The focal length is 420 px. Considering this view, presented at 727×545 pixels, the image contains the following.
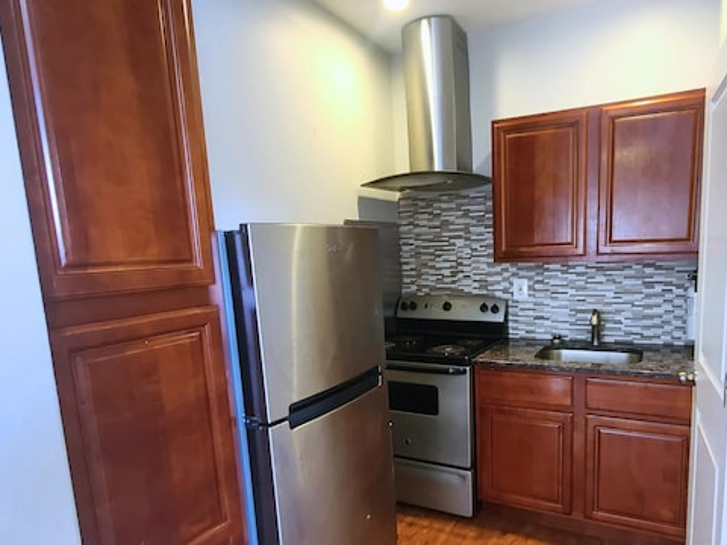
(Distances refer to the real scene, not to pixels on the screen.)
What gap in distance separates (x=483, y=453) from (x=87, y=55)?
2306 mm

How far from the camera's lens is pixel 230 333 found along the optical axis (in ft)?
4.33

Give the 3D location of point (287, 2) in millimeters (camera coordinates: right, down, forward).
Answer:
(-347, -1231, 1930)

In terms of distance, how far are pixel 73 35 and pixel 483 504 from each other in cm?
265

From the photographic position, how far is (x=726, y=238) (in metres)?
1.11

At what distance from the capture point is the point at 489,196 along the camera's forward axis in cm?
260

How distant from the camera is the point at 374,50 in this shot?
8.54ft

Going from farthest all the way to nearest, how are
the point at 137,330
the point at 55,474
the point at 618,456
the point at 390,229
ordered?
the point at 390,229, the point at 618,456, the point at 137,330, the point at 55,474

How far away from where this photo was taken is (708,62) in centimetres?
205

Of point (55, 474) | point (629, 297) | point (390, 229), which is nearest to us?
point (55, 474)

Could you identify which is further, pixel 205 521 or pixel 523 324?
pixel 523 324

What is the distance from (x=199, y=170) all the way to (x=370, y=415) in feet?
3.84

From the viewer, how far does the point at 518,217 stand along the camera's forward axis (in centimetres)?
224

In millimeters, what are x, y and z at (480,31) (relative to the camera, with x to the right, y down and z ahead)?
(701, -1440, 2501)

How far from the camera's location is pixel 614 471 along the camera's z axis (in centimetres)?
195

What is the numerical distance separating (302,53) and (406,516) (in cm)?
250

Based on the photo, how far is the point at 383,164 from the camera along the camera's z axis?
274 centimetres

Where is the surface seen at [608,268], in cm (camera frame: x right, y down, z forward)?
(137, -2, 233)

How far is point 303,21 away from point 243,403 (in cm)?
176

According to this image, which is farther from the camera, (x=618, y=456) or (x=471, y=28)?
(x=471, y=28)

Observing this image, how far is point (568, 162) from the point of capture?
82.3 inches

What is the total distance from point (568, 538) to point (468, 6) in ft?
9.14

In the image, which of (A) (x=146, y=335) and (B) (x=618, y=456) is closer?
(A) (x=146, y=335)
